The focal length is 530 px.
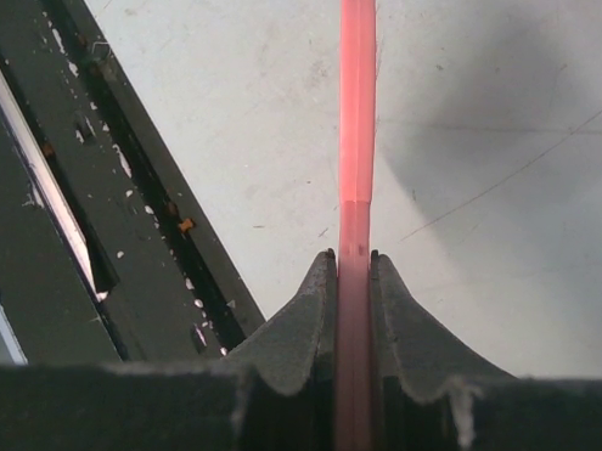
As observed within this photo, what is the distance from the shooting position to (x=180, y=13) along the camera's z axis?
344mm

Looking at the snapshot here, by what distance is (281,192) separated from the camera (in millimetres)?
320

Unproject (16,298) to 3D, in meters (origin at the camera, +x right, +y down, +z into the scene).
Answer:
(-0.181, 0.046, 0.359)

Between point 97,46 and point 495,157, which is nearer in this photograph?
point 495,157

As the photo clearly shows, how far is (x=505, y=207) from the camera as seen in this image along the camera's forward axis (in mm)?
284

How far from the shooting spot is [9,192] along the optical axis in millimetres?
365

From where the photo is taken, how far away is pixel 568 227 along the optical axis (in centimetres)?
27.4

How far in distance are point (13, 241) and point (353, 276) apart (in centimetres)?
31.2

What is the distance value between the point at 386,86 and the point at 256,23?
94mm

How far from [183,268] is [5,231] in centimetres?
12.6

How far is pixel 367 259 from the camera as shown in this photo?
133 millimetres

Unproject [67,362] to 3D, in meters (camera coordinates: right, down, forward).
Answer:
(-0.144, 0.085, 0.347)

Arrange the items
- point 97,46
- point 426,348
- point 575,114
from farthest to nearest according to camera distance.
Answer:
point 97,46
point 575,114
point 426,348

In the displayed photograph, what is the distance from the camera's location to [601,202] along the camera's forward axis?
27.0 cm

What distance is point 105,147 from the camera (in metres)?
0.352

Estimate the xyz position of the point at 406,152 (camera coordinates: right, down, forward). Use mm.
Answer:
(62, -43, 300)

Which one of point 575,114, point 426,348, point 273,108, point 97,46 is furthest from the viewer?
point 97,46

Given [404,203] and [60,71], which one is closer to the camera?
[404,203]

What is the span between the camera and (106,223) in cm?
34.9

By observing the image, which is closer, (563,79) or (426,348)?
(426,348)

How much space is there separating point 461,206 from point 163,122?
7.60 inches

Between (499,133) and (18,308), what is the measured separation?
318 millimetres

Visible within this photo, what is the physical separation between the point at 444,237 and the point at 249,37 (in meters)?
0.173
